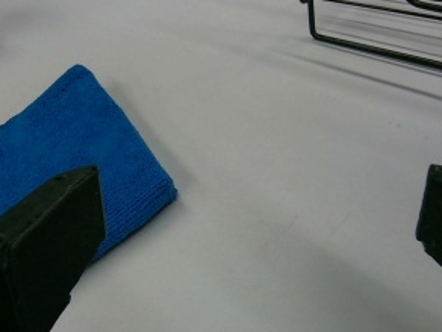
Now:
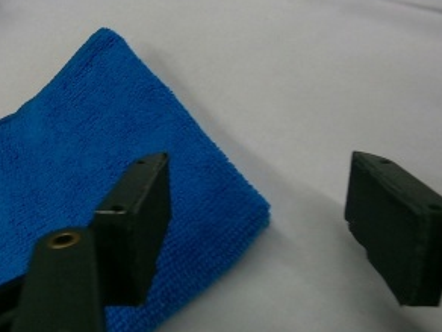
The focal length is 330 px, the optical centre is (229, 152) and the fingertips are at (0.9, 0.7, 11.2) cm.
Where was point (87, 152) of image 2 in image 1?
[55, 150]
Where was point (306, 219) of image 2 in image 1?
[204, 195]
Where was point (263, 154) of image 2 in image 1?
[182, 154]
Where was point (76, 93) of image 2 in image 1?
[52, 110]
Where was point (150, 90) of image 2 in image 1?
[107, 108]
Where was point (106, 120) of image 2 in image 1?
[73, 129]
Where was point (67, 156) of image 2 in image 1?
[40, 153]
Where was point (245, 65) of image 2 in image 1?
[180, 95]
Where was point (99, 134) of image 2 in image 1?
[66, 138]
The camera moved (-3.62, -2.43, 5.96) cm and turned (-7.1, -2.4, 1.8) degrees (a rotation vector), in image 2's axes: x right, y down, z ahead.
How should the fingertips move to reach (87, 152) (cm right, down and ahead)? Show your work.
Match in image 1: (55, 150)
Lens distortion: small
Corrected for the turn = (55, 150) rotated by (7.1, 2.4, -1.8) degrees = (70, 115)
Shift in y = 115 − 152 = -37 px
Pixels from centre = 115 − 152 = -37 px
Depth = (focal length × move down − pixels from centre × move ahead) / shift = (330 × (-2.43) − (-37) × 5.96) / (-37) = (-801.9 − (-220.52)) / (-37) = -581.38 / (-37) = 15.7 cm
Right of the camera = (x − centre x) × depth / focal length = (87 − 229) × 15.7 / 330 = -6.8 cm
Down from the camera = (y − centre y) × depth / focal length = (152 − 152) × 15.7 / 330 = 0.0 cm
From the fingertips = (right, down, depth) − fingertips = (-6.8, 0.0, 15.7) − (0.9, 0.7, 11.2) = (-7.7, -0.7, 4.5) cm
Between the fingers? no
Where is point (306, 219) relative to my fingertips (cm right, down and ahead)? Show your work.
Match in image 1: (204, 195)
Lens distortion: small
Corrected for the turn = (204, 195) rotated by (7.1, 2.4, -1.8) degrees = (219, 154)
Shift in x = 219 − 306 = -87 px
Pixels from centre = 219 − 229 = -10 px
Depth = (focal length × move right − pixels from centre × move ahead) / shift = (330 × (-3.62) − (-10) × 5.96) / (-87) = (-1194.6 − (-59.6)) / (-87) = -1135 / (-87) = 13.0 cm
Right of the camera = (x − centre x) × depth / focal length = (306 − 229) × 13.0 / 330 = 3.0 cm
Down from the camera = (y − centre y) × depth / focal length = (219 − 152) × 13.0 / 330 = 2.6 cm
From the fingertips = (right, down, depth) − fingertips = (3.0, 2.6, 13.0) − (0.9, 0.7, 11.2) = (2.1, 1.9, 1.8) cm
Between the fingers? no
